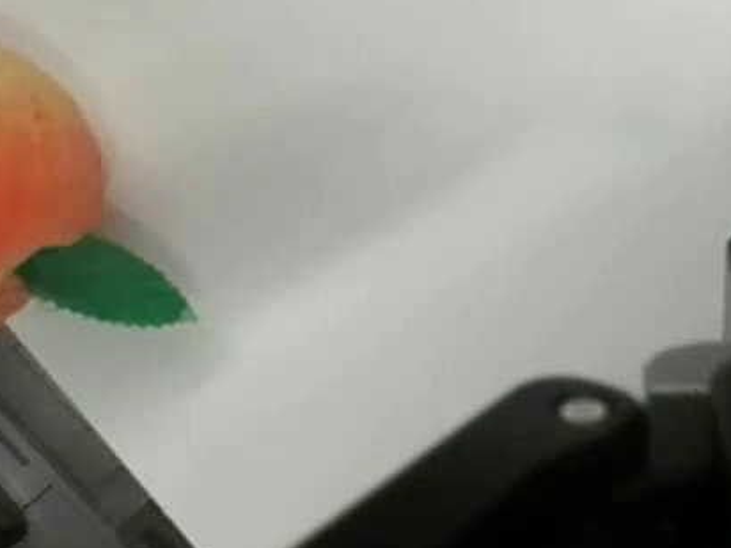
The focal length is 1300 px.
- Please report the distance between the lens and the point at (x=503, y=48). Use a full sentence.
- From where the picture was taken, the point at (x=503, y=48) is about 13.5 in away.
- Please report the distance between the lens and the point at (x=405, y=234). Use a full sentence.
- From where the picture was taken, the point at (x=405, y=234) is about 14.5 in away.
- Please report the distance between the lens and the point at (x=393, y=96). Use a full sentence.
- From where the picture was taken, the point at (x=393, y=96) is about 14.0 in away.
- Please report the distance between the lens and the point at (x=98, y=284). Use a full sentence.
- From where the picture was taken, the point at (x=98, y=284) is about 14.5 in away.
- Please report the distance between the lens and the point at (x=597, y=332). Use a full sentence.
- From where the picture was taken, the point at (x=597, y=332) is about 14.4 in away.
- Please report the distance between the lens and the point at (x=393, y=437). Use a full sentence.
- From where the picture was taken, the point at (x=393, y=437) is about 15.5 in away.
